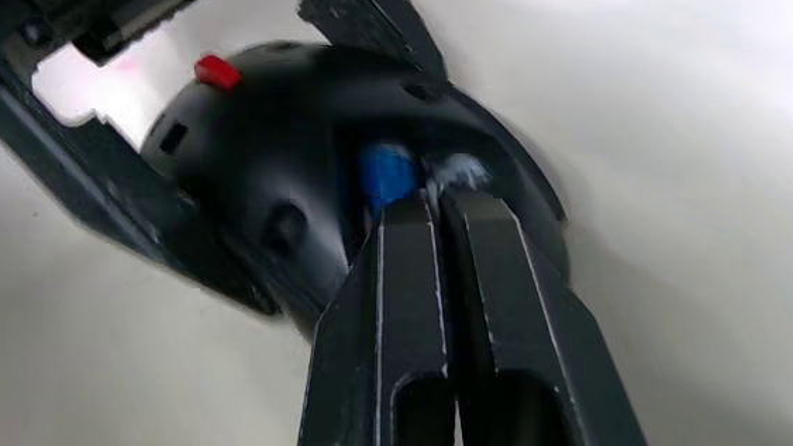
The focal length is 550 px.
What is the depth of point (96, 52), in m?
0.132
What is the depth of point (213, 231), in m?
0.107
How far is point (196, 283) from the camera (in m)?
0.102
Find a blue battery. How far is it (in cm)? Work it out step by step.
Pixel: (385, 162)
Endpoints: (360, 182), (415, 173)
Size in the image = √((415 − 360)² + (182 − 173)²) = 56 px
Real size ≈ 1.1 cm
Depth = focal length × real size / size in the image = 550 × 1.1 / 56 = 10.8 cm
